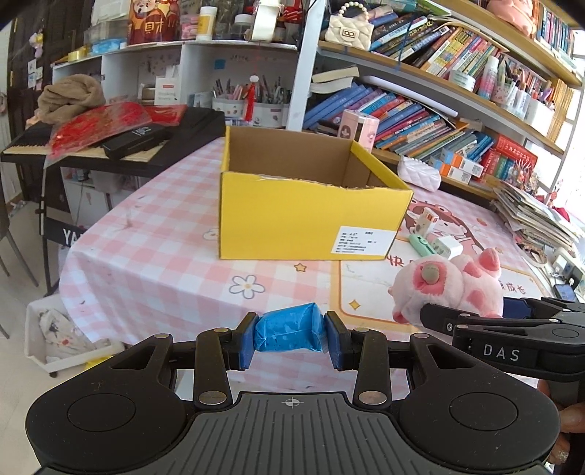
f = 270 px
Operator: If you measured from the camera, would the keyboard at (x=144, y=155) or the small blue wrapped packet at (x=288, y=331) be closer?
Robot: small blue wrapped packet
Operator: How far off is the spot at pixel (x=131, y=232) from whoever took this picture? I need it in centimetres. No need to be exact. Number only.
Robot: 34
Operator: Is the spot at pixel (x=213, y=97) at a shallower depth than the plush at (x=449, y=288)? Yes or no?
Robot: No
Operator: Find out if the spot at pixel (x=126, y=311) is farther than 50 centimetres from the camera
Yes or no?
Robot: No
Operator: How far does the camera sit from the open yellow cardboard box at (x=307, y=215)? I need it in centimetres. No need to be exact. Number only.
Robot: 31
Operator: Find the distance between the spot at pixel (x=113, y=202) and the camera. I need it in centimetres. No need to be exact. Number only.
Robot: 101
